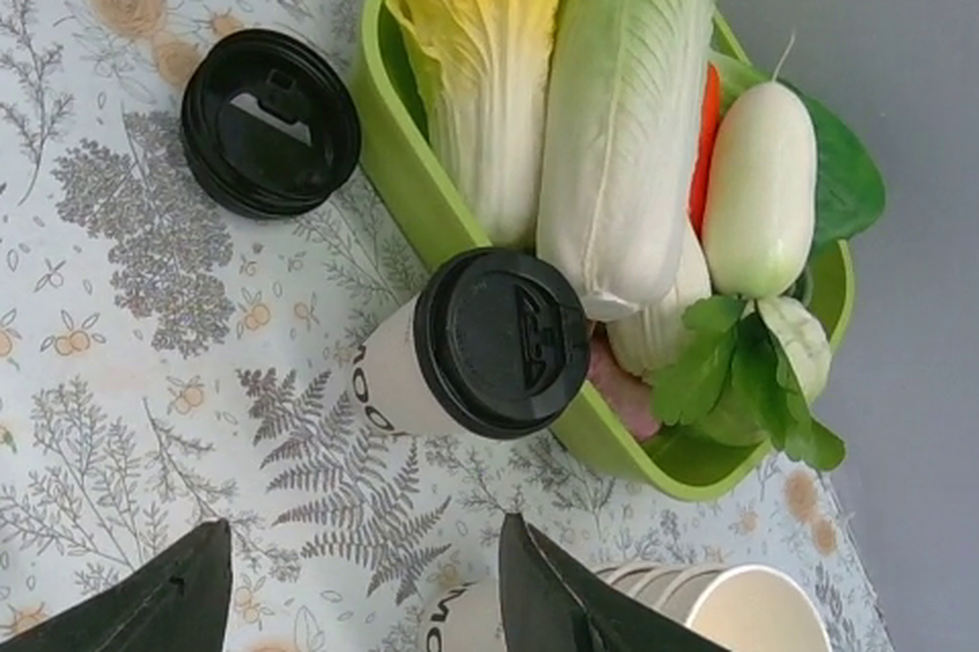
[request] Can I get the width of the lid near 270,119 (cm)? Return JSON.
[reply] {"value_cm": 9}
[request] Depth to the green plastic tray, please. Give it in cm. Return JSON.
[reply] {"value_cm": 50}
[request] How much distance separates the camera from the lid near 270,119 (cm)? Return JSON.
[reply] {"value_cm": 42}
